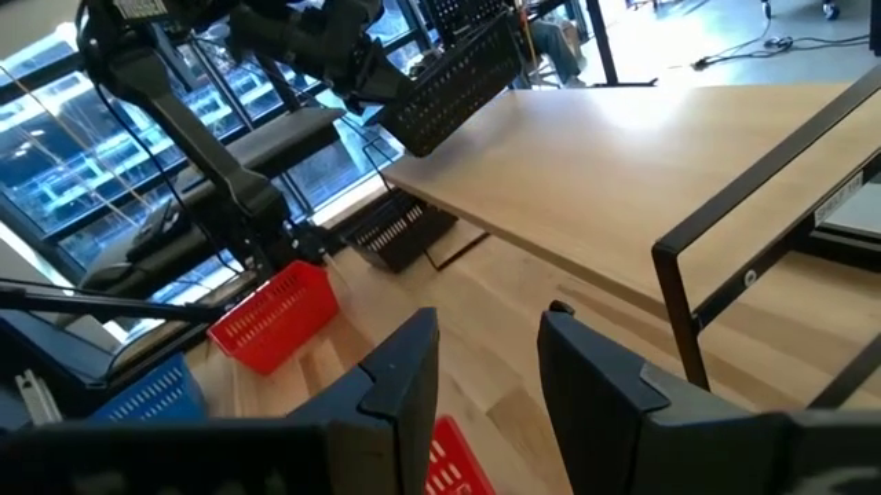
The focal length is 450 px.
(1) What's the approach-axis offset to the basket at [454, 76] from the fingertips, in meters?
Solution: Approximately 0.407 meters.
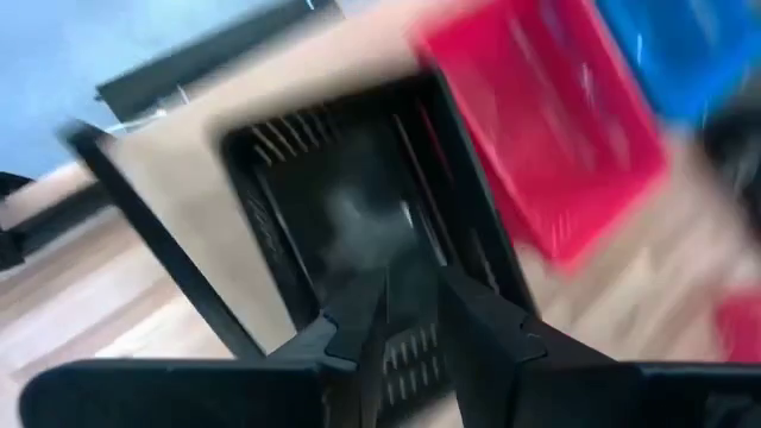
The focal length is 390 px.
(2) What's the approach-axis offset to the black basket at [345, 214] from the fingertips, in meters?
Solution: Approximately 0.115 meters.
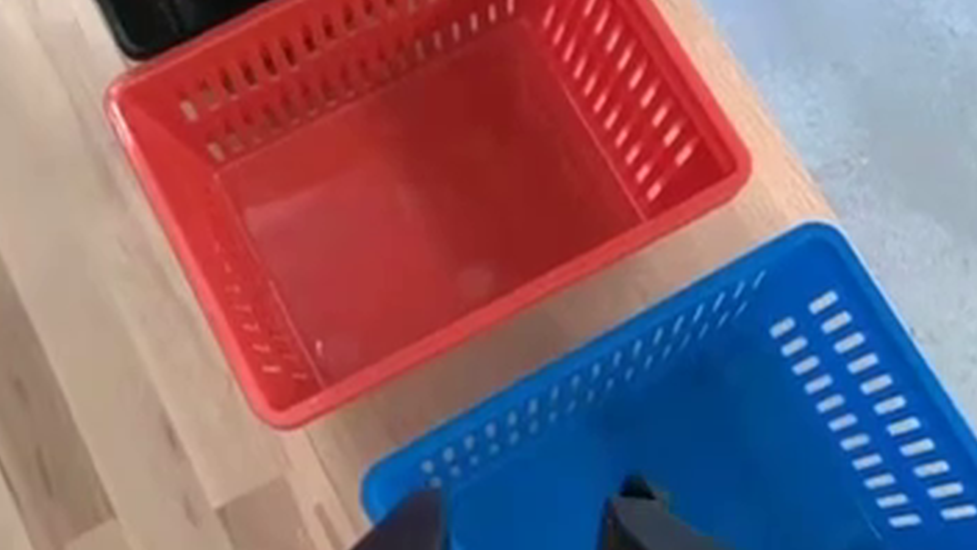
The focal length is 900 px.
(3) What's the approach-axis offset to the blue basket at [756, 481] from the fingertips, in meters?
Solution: Approximately 0.166 meters.
